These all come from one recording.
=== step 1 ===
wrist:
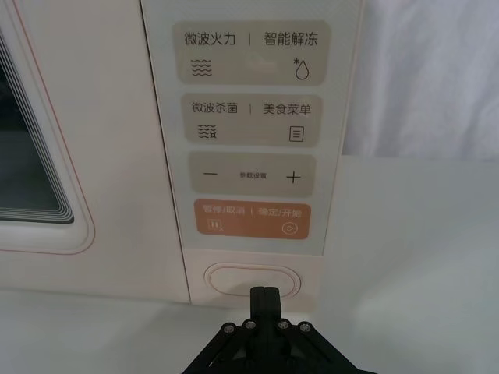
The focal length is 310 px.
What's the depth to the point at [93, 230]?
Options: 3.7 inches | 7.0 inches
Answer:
7.0 inches
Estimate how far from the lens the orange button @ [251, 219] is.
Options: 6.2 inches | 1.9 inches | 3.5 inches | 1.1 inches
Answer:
6.2 inches
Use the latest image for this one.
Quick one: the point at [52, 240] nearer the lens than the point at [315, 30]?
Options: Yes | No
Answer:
No
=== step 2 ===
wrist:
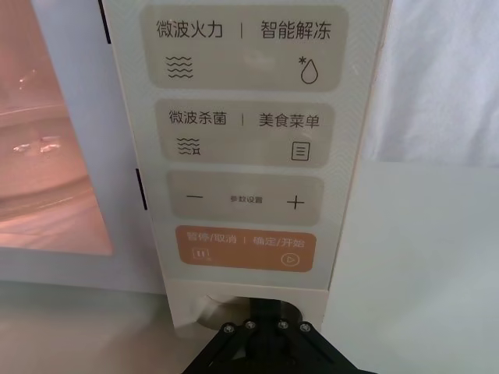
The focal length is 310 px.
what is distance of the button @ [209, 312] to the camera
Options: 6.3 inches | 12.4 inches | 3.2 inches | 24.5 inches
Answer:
6.3 inches
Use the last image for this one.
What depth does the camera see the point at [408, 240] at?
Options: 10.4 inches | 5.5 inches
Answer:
10.4 inches
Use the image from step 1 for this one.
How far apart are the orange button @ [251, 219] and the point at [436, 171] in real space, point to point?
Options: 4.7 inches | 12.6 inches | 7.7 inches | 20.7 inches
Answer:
12.6 inches
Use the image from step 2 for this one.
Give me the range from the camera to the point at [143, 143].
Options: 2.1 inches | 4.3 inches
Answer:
4.3 inches
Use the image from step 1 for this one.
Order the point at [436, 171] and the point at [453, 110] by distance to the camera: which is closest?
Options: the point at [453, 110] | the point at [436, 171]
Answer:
the point at [436, 171]
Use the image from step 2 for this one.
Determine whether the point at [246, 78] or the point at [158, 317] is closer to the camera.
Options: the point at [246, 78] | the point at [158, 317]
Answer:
the point at [246, 78]
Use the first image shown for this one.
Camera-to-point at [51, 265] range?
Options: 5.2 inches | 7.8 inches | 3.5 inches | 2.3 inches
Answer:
7.8 inches
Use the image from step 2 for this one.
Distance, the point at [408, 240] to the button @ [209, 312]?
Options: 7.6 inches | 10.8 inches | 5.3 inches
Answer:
7.6 inches
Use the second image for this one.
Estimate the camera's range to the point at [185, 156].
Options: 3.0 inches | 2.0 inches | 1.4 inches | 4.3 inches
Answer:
4.3 inches
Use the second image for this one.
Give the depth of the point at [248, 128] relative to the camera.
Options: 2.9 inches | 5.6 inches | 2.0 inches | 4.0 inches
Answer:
4.0 inches
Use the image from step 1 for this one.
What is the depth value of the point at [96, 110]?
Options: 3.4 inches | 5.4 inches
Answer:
5.4 inches
